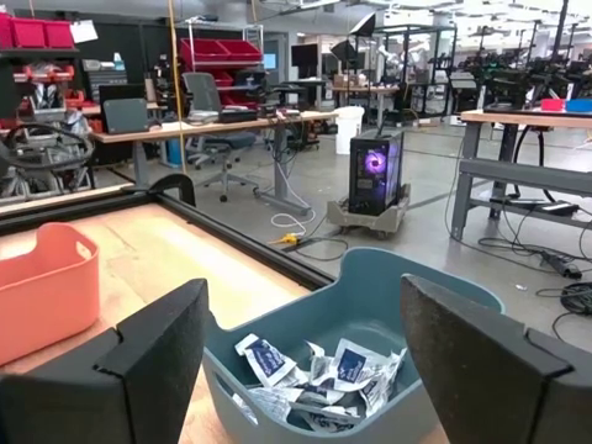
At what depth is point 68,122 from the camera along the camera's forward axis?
2150 millimetres

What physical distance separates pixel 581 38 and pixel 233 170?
3941 millimetres

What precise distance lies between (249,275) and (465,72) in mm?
5706

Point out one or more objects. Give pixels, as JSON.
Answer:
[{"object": "teal tray", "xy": [447, 279]}]

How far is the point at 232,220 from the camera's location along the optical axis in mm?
3202

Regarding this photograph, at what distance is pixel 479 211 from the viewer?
129.49 inches

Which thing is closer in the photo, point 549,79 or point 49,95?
point 49,95

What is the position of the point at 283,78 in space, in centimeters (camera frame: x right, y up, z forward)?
(-19.7, 199.9, 554.3)

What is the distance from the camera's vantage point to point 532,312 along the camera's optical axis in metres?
1.996

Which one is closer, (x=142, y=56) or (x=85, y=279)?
(x=85, y=279)

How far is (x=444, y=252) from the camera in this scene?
262.5cm

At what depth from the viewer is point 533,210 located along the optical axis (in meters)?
2.637

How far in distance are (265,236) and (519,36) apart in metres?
4.217

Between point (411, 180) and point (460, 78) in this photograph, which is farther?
point (460, 78)

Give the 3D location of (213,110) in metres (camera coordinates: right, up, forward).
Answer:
(-0.736, 0.989, 3.479)

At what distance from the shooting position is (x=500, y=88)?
2.662 meters

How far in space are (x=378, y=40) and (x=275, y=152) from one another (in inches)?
118.06

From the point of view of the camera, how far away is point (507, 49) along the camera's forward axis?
16.681 ft
